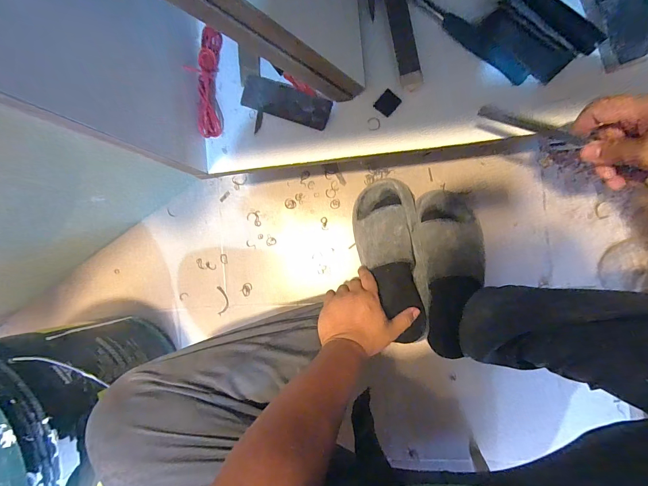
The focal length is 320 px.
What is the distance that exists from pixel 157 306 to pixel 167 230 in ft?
0.53

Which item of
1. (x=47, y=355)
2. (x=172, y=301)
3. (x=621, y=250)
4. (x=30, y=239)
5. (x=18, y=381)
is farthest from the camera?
(x=30, y=239)

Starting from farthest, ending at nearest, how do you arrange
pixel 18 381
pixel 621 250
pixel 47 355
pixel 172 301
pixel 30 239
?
pixel 30 239 > pixel 172 301 > pixel 621 250 > pixel 47 355 > pixel 18 381

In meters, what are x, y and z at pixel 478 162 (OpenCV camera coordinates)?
(0.278, -0.144, 0.579)

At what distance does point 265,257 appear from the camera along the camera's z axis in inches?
25.10

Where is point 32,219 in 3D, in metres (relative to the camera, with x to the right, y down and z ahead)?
(-0.655, -0.052, 0.725)

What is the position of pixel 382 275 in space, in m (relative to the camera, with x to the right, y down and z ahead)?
(0.092, 0.051, 0.503)

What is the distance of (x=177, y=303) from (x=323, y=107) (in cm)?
48.3

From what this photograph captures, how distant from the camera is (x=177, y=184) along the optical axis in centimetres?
64.8

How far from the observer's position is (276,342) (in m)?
0.45

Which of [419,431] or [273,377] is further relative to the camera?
[419,431]

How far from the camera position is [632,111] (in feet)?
0.94

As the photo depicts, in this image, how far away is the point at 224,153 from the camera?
1.546ft

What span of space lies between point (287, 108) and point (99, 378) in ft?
1.52

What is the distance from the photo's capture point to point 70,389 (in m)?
0.41

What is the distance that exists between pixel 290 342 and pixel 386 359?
241 mm

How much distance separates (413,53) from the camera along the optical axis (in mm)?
421

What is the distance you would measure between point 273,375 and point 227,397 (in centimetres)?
6.1

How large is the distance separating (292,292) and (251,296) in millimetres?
82

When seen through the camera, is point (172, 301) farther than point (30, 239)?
No

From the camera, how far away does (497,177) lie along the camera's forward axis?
571 millimetres

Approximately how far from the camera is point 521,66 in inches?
16.16
